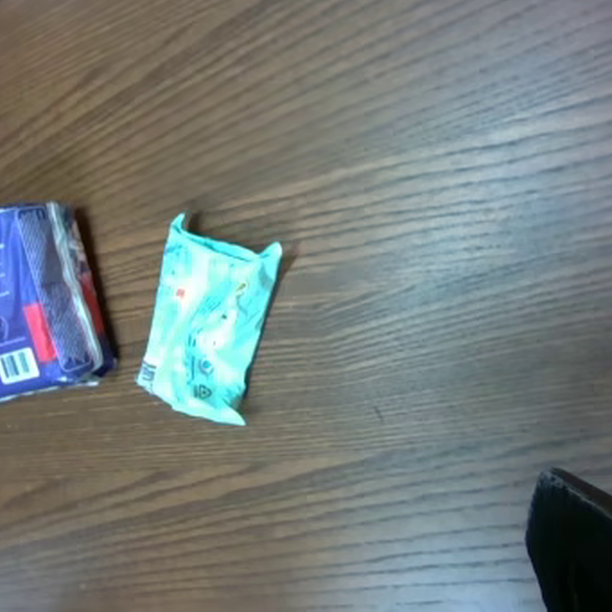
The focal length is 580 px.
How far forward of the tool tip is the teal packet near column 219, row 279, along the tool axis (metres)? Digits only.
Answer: 0.241
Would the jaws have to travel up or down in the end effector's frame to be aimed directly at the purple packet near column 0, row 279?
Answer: down
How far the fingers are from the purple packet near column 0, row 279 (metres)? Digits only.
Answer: 0.323
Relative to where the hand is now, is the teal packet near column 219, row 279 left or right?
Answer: left
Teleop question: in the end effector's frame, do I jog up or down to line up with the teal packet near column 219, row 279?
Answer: down
